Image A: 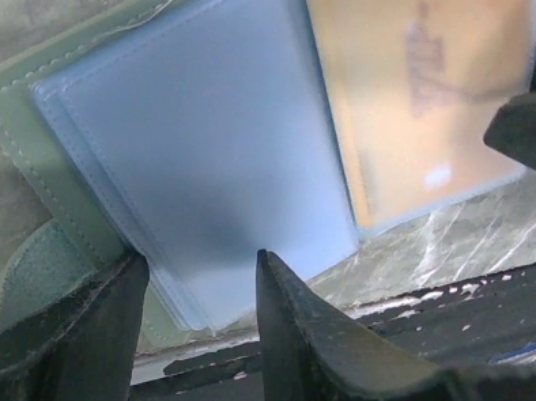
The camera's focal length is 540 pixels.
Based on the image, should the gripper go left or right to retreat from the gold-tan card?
left

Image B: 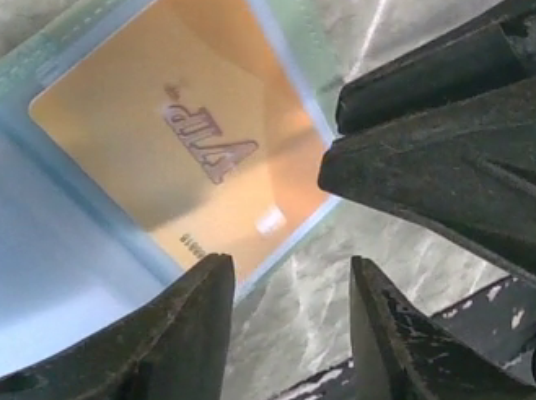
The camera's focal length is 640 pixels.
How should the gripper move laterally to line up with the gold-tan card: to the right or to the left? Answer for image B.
left

